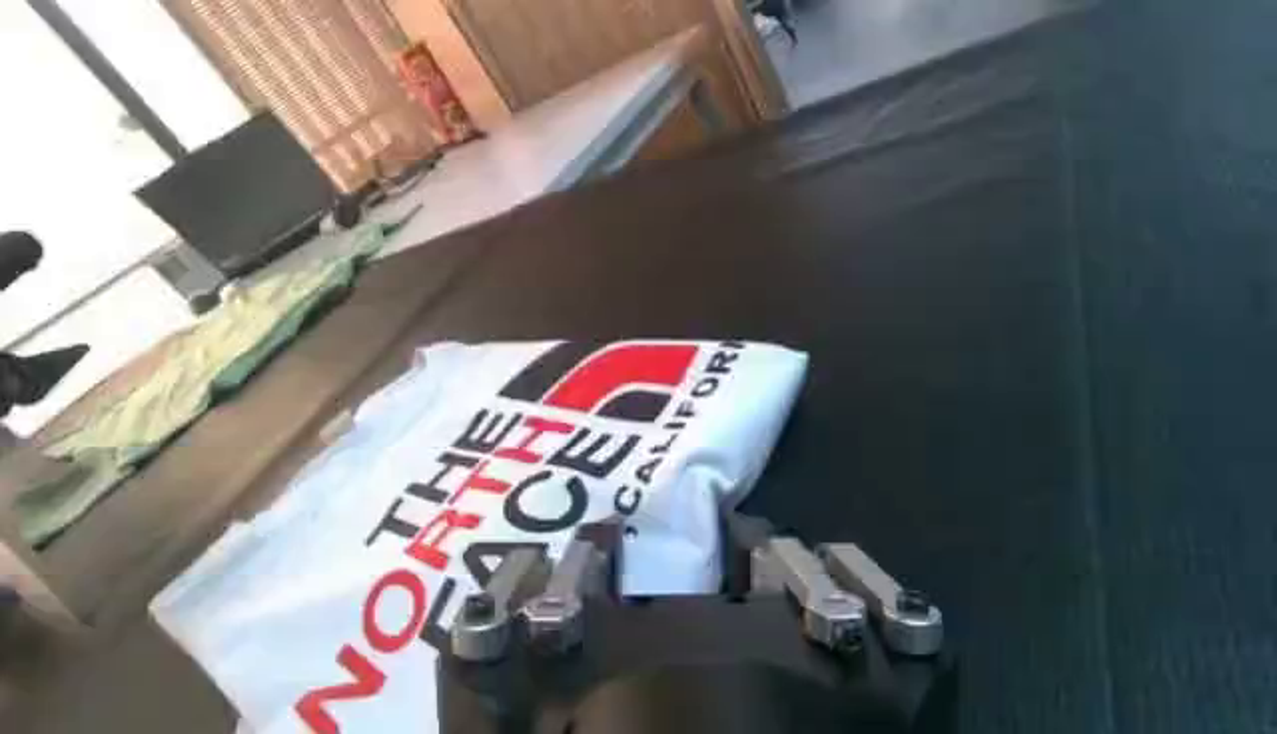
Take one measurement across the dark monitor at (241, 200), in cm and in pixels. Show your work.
Actual size ≈ 34.5 cm
Endpoints: (187, 240), (308, 152)
Size in pixels = √((308 − 187)² + (240 − 152)²) = 150 px
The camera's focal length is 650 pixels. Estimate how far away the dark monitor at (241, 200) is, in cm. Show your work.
Depth = focal length × actual size ÷ size in pixels = 650 × 34.5 ÷ 150 = 149.5 cm
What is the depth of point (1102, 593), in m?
0.155
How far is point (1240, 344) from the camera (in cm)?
18.6
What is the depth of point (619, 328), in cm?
39.3
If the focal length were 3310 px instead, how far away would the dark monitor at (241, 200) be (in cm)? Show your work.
Depth = focal length × actual size ÷ size in pixels = 3310 × 34.5 ÷ 150 = 761.3 cm
